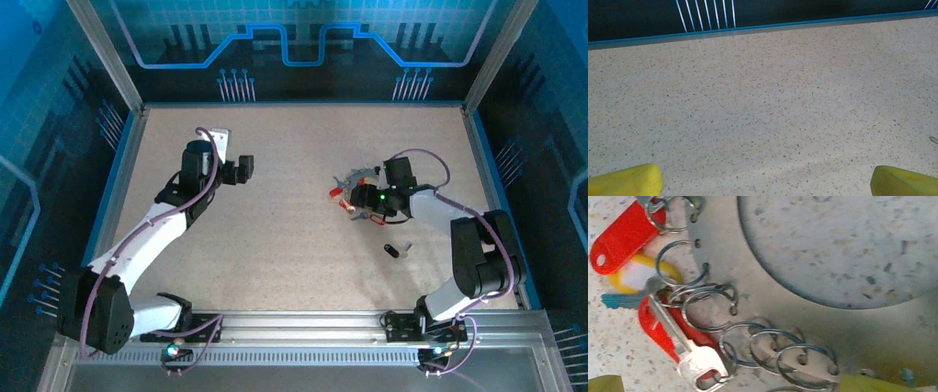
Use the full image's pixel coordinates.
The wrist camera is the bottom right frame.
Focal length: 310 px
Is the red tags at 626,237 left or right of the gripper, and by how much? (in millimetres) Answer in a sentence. The sideways correction needed to align the end effector with the red tags at 626,237 is 51 millimetres left.
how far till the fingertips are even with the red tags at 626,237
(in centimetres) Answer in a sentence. The red tags at 626,237 lies ahead of the gripper tips, along the gripper axis, by 7.7 centimetres.
